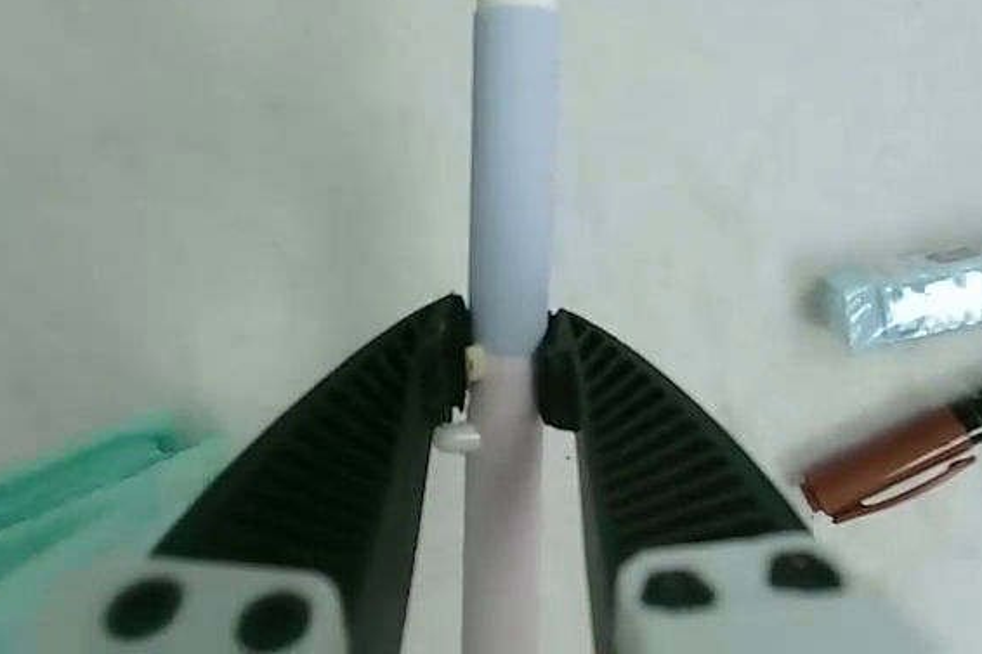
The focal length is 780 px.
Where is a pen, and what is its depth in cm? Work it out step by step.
Position in the image: (845, 488)
Edges: (940, 406), (969, 466)
Apparent size = √((969 - 940)² + (466 - 406)²) = 67 px
True size ≈ 1.7 cm
Distance = focal length · true size / apparent size = 780 · 1.7 / 67 = 19.8 cm
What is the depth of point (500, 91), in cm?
13.1
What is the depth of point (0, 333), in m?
0.222
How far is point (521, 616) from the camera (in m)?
0.143
